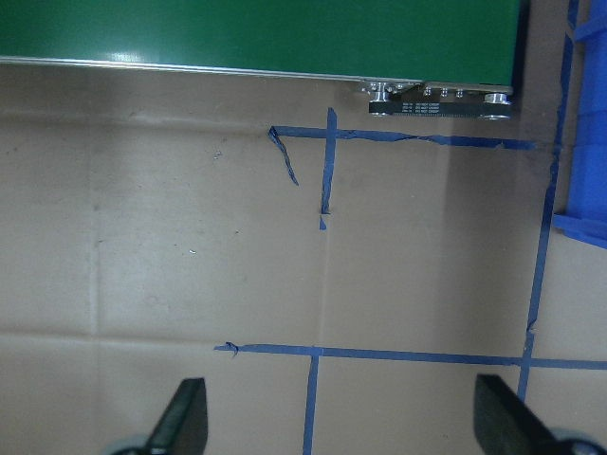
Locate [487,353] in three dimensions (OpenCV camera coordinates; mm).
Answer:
(205, 142, 497)

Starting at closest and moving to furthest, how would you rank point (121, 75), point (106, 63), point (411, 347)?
1. point (106, 63)
2. point (121, 75)
3. point (411, 347)

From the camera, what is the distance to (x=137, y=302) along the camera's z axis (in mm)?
487

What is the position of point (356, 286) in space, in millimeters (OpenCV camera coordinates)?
(56, 65, 486)

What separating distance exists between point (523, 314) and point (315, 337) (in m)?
0.233

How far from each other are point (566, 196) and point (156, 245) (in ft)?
1.460

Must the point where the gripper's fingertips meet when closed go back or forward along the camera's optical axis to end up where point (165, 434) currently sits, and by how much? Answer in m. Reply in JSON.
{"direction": "back", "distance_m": 0.048}

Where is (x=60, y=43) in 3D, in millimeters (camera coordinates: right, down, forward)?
(-214, -161, 383)

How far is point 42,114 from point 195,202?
18.2 cm

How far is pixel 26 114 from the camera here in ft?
1.504

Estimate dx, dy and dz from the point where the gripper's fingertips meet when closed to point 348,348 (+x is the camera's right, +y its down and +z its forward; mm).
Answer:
(37, 78, 336)

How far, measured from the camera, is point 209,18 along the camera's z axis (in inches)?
14.99

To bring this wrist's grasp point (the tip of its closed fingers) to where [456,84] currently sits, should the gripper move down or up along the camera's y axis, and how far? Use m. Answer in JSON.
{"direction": "up", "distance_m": 0.182}

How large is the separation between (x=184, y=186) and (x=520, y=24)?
1.263 ft

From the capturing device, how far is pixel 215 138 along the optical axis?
18.23 inches

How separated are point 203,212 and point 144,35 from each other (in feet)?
0.588

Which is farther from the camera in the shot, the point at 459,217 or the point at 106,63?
the point at 459,217

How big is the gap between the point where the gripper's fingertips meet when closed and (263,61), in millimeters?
306

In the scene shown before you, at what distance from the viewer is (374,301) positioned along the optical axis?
488mm

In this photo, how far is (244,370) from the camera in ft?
1.637

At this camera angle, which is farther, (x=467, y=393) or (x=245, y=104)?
(x=467, y=393)

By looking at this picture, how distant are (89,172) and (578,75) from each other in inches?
20.53

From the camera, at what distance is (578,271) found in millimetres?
485

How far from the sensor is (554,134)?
1.522 ft

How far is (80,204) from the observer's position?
0.472m

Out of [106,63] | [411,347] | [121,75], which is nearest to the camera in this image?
[106,63]

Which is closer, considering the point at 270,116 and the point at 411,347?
the point at 270,116
